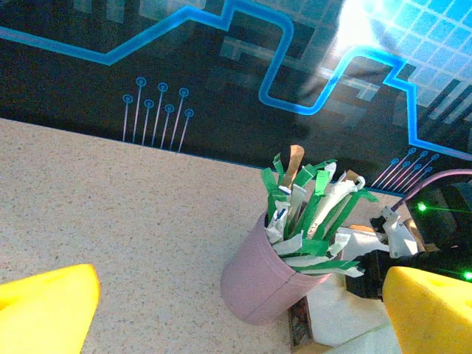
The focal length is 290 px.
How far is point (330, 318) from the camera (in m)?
0.41
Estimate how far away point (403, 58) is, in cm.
50.0
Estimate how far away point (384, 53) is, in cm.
49.0
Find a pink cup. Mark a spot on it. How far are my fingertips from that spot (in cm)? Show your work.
Where the fingertips would meet: pixel (239, 282), depth ≈ 9.3 cm
Pink cup: pixel (258, 284), depth ≈ 33.2 cm
Ahead = object depth - fingertip depth = 33.2 - 9.3 = 23.9 cm
Right of the fingertips ≈ 2.5 cm
Down from the fingertips ≈ 9.1 cm
Total distance = √(ahead² + right² + down²) = √(23.9² + 2.5² + 9.1²) = 25.7 cm
